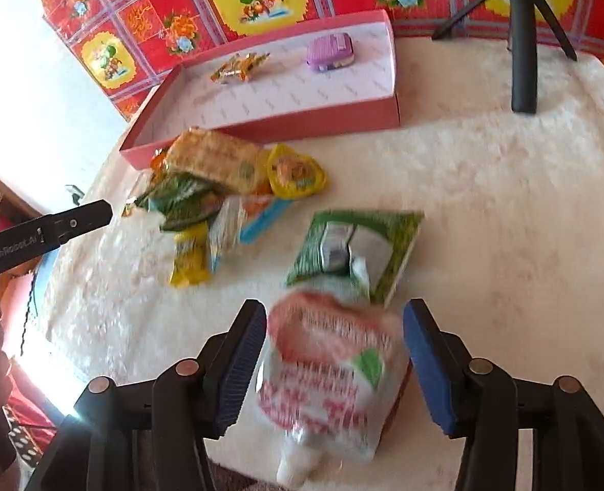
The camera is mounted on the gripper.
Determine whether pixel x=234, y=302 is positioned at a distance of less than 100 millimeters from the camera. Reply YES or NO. NO.
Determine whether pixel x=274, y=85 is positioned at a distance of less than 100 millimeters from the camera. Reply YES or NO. NO.
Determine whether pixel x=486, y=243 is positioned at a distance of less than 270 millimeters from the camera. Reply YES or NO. YES.
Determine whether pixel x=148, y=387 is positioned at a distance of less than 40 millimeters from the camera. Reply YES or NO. NO.
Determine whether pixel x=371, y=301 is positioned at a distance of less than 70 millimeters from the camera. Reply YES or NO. NO.
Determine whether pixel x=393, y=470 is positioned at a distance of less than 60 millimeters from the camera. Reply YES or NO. NO.
